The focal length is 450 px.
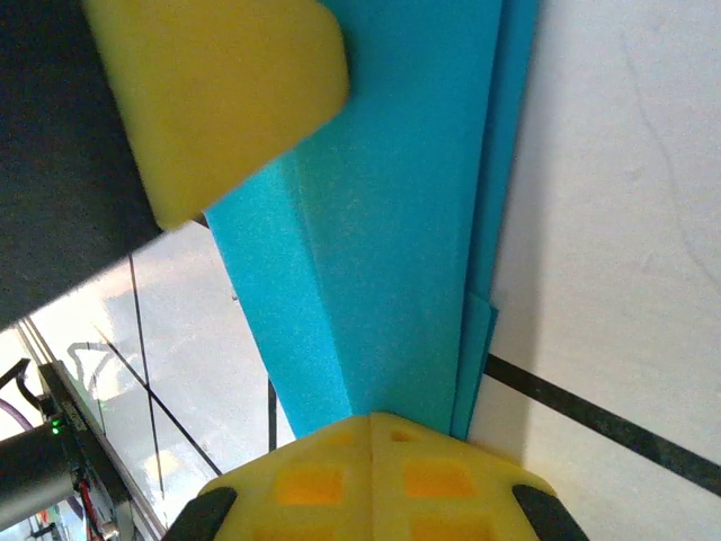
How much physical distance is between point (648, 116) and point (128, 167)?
0.196ft

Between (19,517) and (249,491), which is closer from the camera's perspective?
(249,491)

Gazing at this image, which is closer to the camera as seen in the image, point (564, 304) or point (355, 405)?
point (564, 304)

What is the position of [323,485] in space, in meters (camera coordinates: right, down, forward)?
(-0.006, 0.033, 0.070)

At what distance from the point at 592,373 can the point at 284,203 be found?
0.066 metres

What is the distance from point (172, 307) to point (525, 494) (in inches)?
5.42

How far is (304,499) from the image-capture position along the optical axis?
0.222ft

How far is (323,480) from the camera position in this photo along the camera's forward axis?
0.230ft

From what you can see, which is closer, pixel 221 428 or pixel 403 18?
pixel 403 18

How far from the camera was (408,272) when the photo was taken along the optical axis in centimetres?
7.7

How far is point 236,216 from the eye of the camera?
0.110m

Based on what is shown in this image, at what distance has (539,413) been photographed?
0.219 feet

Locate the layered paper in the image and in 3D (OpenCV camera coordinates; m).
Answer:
(417, 225), at (0.009, -0.008, 0.073)

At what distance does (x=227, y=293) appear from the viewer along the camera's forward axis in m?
0.129

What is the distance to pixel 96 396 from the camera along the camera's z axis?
0.300 metres

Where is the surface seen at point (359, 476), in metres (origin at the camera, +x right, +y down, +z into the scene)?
(0.000, 0.030, 0.066)

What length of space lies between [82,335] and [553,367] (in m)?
0.306

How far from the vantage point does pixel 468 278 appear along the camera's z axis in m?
0.070
